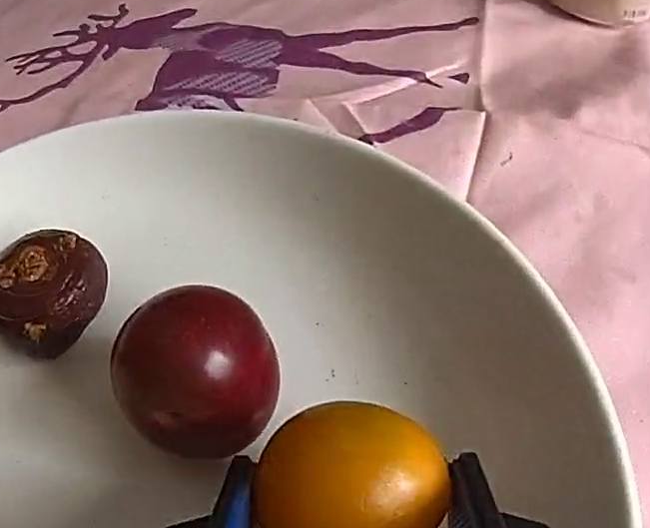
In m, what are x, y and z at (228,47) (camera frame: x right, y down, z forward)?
(-0.046, -0.101, 0.272)

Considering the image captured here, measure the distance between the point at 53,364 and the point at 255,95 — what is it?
0.433 ft

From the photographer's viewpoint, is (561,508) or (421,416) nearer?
(561,508)

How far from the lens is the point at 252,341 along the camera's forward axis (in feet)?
0.432

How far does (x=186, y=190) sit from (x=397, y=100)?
9.3 cm

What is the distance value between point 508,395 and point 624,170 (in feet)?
0.374

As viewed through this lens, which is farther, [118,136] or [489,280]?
[118,136]

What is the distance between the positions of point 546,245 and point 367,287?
0.063 metres

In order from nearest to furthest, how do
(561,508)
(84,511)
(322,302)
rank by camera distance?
(561,508) < (84,511) < (322,302)

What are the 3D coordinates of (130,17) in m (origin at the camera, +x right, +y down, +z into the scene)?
(-0.108, -0.138, 0.310)

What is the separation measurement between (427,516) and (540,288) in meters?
0.059

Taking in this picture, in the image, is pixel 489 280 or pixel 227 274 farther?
pixel 227 274

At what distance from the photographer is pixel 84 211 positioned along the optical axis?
0.189 metres

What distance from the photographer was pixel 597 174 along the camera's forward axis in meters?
0.199

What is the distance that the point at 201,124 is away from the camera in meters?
0.188

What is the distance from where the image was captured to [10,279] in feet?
0.533

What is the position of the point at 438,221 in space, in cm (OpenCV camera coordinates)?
(2.9, -1.1, 15.6)

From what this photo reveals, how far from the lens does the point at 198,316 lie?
0.423ft

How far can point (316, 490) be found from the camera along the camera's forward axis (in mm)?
105

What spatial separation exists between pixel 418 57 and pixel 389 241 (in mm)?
128

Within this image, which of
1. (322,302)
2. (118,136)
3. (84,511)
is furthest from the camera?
(118,136)

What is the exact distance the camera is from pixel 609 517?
0.338 ft

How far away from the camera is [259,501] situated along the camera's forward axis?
4.32 inches
